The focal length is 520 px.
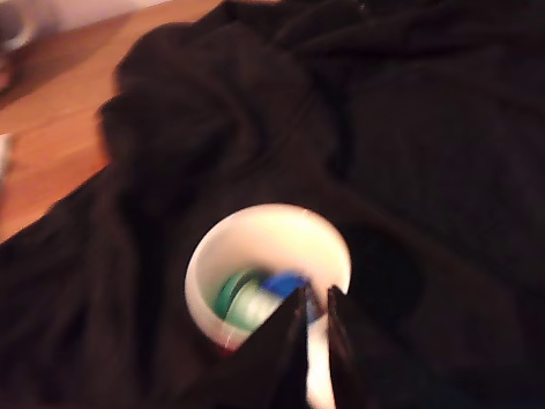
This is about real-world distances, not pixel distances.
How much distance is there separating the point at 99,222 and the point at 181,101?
0.12 meters

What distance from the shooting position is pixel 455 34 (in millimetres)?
474

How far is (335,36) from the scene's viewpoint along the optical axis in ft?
1.50

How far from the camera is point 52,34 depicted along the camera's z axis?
536 millimetres

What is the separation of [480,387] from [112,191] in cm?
26.3

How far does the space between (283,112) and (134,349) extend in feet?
0.68

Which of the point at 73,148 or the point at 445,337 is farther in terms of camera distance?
the point at 73,148

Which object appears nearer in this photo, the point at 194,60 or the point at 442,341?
the point at 442,341

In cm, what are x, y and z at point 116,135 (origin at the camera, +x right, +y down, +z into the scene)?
(-11.8, -5.2, 39.9)

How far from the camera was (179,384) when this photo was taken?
30.5 centimetres

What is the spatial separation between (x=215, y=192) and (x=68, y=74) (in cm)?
21.7

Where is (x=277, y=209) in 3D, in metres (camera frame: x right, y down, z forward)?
(0.003, 0.003, 0.291)

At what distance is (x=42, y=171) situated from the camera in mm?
417

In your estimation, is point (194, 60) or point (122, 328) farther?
point (194, 60)

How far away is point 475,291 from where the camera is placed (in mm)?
333

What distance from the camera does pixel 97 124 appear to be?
450mm

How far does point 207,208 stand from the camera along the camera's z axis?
0.38 meters

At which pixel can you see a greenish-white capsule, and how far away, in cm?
(239, 299), 29.4 cm
